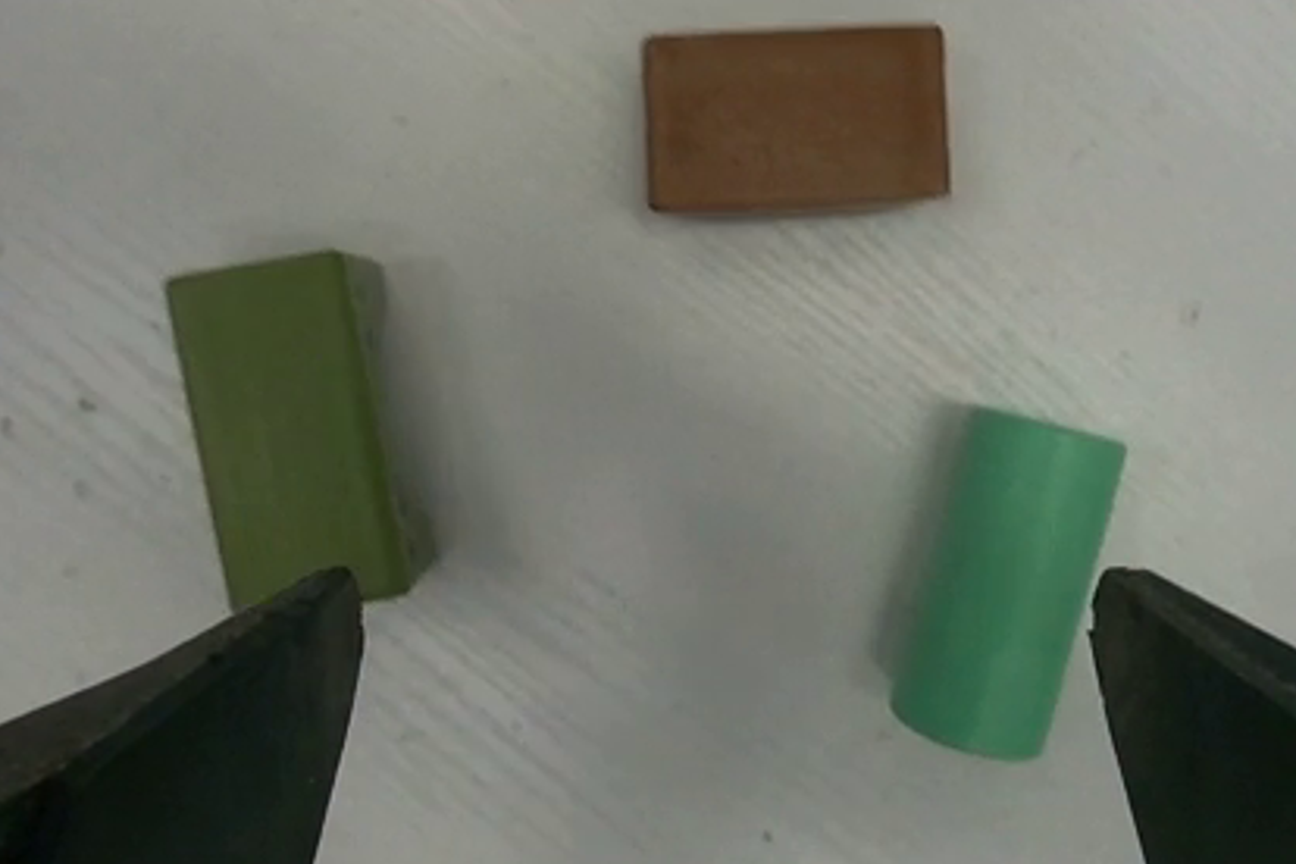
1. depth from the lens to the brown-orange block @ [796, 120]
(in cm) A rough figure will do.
20 cm
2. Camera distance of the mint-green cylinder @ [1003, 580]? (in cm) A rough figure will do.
21 cm
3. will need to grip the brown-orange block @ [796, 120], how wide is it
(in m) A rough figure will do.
0.03 m
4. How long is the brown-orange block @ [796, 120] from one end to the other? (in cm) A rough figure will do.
5 cm
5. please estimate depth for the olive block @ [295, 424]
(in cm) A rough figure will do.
20 cm
